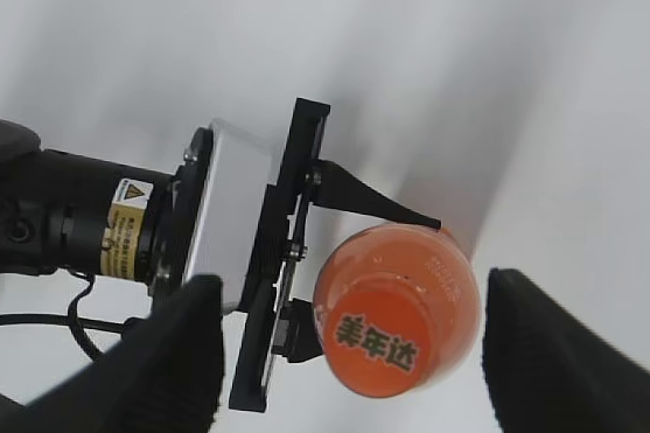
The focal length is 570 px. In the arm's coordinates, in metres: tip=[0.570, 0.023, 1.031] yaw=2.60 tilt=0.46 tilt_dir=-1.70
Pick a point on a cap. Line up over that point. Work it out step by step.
Cap: at (389, 335)
Going straight down, the gripper lands at: (374, 293)
Gap right in the picture ≈ 0.004 m
Gap up in the picture ≈ -0.010 m
Picture right, in the arm's axes = (cos(yaw), sin(yaw)) = (cos(2.60), sin(2.60)) = (-0.857, 0.516)
Picture up, in the arm's axes = (-sin(yaw), cos(yaw)) = (-0.516, -0.857)
Move = gap right × picture right + gap up × picture up = 0.004 × (-0.857, 0.516) + (-0.010) × (-0.516, -0.857) = (0.002, 0.011) m
New position = tip + move = (0.570, 0.023) + (0.002, 0.011) = (0.572, 0.034) m
Length of the move = √(0.002² + 0.011²) = 0.011 m
Lined up before the move (within 0.02 m)? 0.011 < 0.02, so yes
